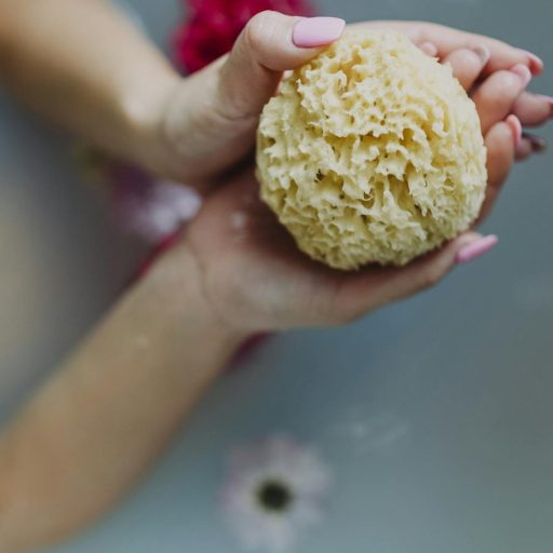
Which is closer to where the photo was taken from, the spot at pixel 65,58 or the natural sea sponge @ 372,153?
the natural sea sponge @ 372,153
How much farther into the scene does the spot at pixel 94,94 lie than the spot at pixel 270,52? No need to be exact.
roughly 0.19 m
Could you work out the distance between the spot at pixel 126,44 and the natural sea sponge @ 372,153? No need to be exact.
roughly 0.25 m
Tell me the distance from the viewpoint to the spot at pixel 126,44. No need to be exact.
roughly 0.65 m
